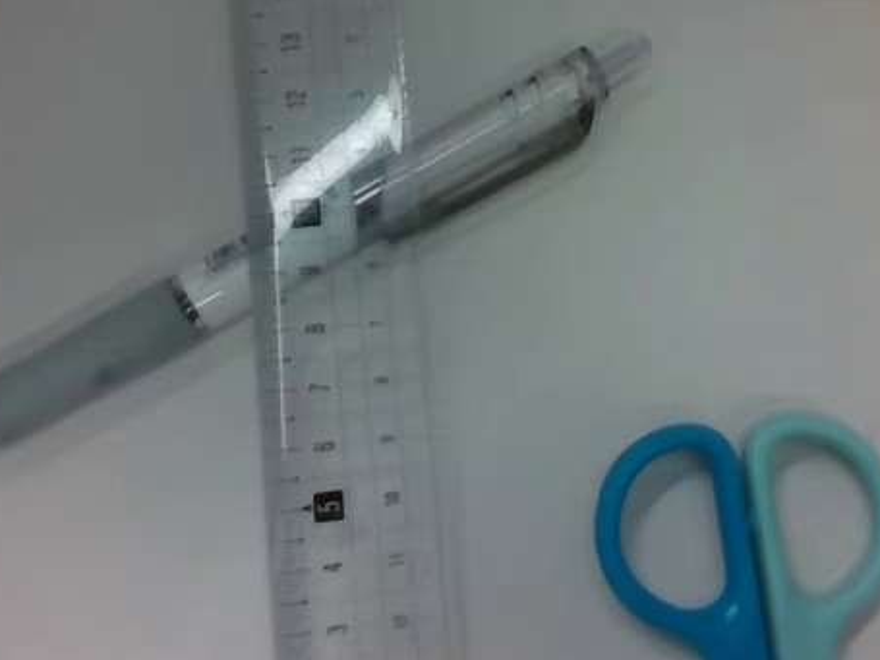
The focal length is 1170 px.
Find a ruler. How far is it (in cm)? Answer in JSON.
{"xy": [362, 635], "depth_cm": 19.5}
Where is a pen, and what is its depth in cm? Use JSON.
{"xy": [538, 119], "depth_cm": 20.9}
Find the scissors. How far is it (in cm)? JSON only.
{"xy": [809, 622], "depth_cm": 19.7}
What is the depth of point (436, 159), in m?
0.21
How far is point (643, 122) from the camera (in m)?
0.22
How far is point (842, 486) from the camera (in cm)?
20.7
